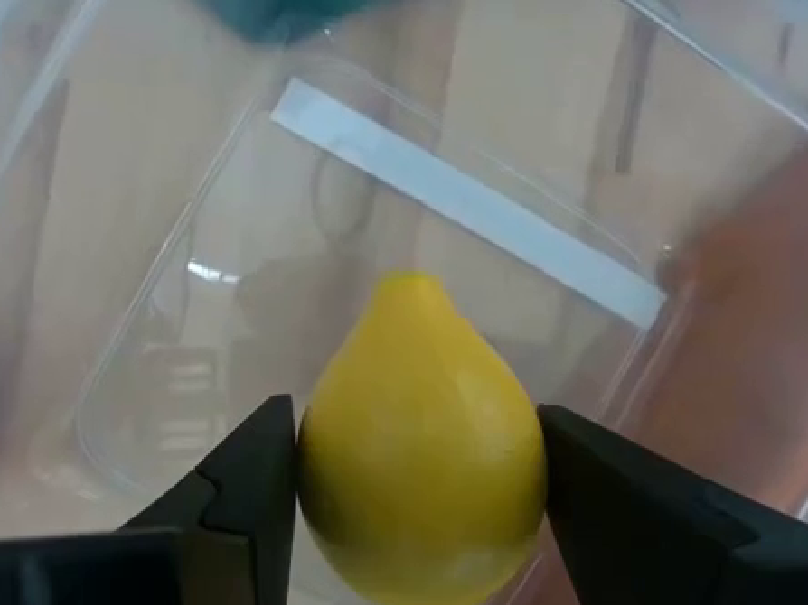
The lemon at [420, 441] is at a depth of 3.4 in.
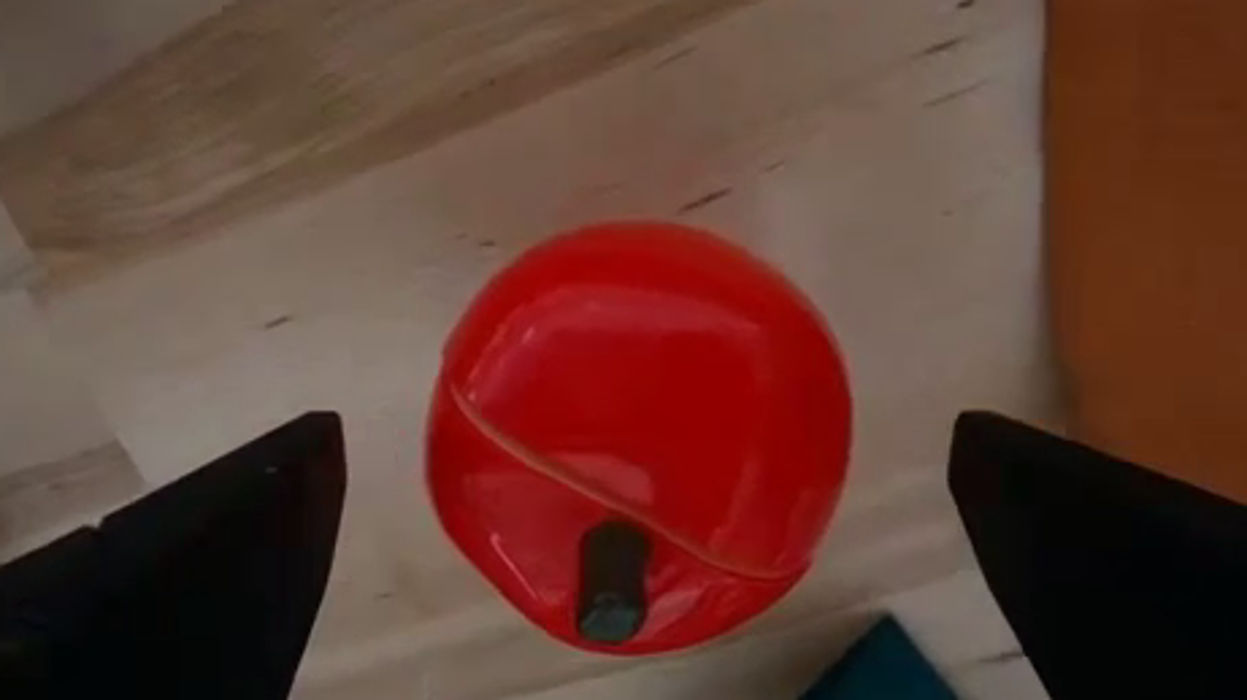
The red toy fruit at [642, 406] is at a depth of 3.9 in.
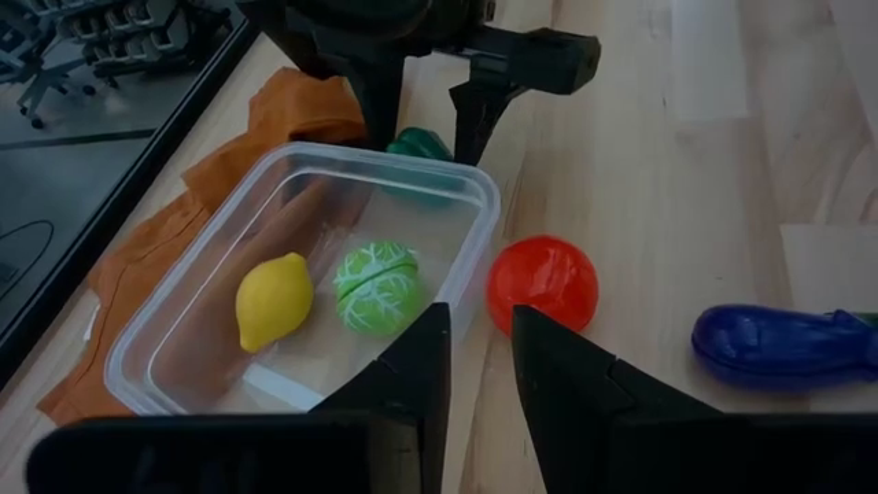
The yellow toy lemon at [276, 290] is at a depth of 10.2 in.
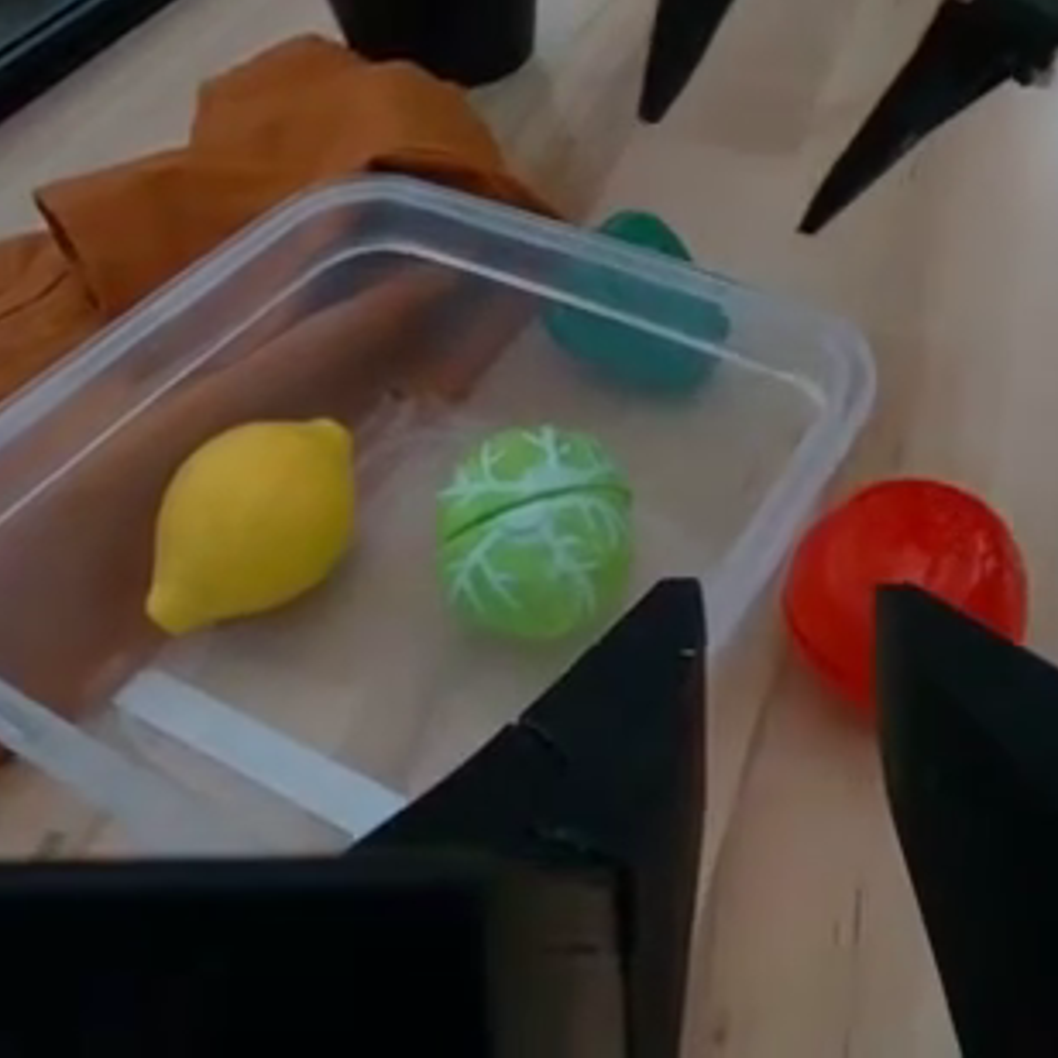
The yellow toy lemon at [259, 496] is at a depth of 10.4 in.
